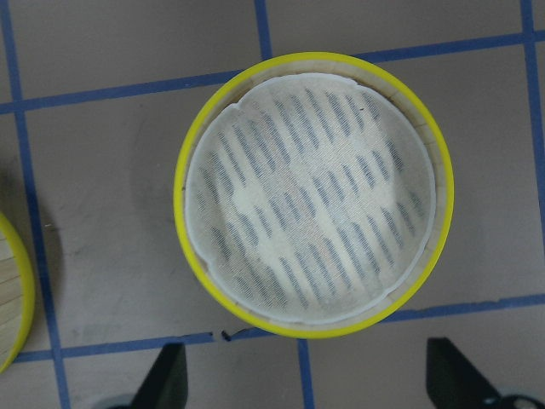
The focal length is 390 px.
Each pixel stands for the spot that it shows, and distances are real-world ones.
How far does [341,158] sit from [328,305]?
0.131 meters

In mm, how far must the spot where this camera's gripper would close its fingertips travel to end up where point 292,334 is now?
174

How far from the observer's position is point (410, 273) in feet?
1.099

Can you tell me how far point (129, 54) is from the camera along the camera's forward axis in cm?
36.1

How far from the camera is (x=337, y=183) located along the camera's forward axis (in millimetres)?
347

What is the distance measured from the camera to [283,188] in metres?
0.348

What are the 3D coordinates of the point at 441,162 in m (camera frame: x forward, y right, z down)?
(0.319, 0.133, -0.032)

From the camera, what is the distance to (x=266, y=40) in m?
0.358

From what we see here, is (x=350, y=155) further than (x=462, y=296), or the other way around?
(x=462, y=296)

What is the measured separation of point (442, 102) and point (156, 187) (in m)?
0.275

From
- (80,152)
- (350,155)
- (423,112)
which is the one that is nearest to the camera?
(423,112)

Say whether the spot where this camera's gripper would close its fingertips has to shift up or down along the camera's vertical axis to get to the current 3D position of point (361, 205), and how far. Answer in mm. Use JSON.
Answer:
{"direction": "up", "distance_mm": 57}

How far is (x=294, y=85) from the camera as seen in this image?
333mm

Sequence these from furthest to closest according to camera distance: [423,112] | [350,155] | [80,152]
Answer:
[80,152] > [350,155] > [423,112]

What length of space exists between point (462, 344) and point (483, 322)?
0.093ft

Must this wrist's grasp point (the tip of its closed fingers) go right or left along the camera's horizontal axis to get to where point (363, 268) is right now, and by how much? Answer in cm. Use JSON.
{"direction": "right", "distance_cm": 6.6}

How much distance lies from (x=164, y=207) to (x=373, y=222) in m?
0.193

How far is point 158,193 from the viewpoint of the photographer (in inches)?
14.60

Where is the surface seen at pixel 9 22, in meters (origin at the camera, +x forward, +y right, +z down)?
(0.362, -0.249, -0.167)

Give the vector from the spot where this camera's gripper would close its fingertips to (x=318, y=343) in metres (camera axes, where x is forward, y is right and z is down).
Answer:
(0.218, 0.029, 0.076)

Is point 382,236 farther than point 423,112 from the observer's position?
Yes

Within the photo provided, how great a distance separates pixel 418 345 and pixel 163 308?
24.5 cm

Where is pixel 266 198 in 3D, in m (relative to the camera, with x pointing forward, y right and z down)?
(0.349, -0.010, -0.003)

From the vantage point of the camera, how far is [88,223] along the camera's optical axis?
1.221 ft

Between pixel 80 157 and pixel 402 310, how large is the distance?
0.336 meters

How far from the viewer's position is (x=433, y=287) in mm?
369
